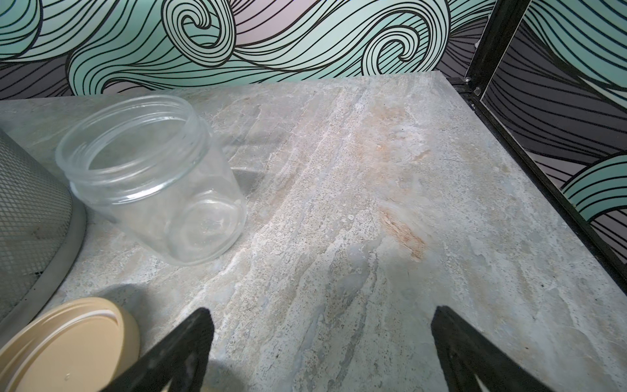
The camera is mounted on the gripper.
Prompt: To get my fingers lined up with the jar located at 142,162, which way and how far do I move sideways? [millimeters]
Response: 97 mm left.

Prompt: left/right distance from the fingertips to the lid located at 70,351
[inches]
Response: 6.5 in left.

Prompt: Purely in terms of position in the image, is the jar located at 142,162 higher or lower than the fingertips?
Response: Higher.

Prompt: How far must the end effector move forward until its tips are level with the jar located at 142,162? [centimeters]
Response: Around 5.0 cm.

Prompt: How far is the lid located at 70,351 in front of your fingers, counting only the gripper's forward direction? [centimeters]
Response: Around 2.3 cm.

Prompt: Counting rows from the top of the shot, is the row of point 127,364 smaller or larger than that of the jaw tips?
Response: Larger.

